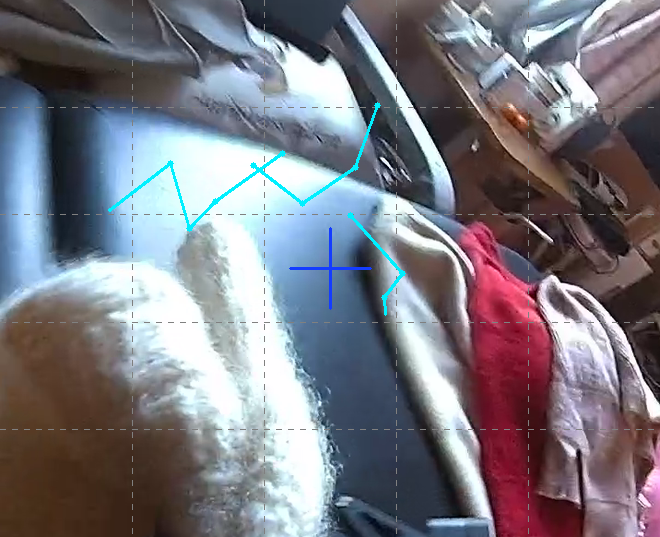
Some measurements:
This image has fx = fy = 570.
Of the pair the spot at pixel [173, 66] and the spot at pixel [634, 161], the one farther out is the spot at pixel [634, 161].
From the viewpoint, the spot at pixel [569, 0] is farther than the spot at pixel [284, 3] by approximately 53 centimetres.
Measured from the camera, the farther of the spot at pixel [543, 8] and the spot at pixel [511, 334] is the spot at pixel [543, 8].
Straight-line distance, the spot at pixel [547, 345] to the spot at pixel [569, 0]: 143 centimetres.
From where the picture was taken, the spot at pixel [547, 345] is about 57 centimetres away.
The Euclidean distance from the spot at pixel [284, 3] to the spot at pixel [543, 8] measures 99 centimetres.
